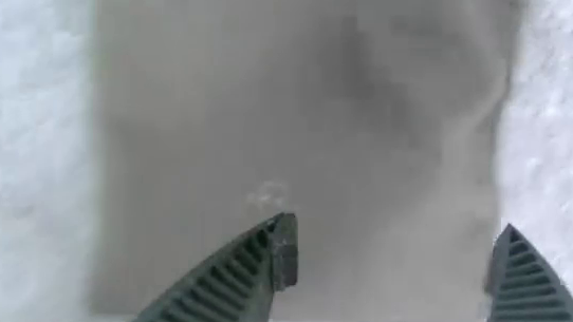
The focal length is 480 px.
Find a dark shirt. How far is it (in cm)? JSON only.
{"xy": [303, 87], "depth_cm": 18.7}
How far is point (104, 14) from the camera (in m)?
0.169
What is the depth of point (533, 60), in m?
0.205
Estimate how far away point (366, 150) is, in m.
0.196
